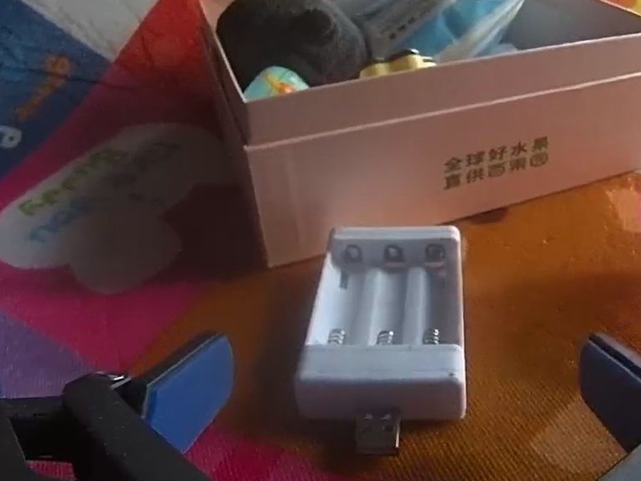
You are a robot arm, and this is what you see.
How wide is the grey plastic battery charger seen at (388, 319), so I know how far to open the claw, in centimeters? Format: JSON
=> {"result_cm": 4.9}
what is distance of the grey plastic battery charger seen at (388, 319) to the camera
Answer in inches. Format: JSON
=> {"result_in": 8.0}
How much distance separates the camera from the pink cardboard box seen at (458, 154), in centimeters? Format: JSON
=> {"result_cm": 24.7}
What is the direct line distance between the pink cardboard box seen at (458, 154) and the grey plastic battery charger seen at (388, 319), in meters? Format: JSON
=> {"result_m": 0.076}
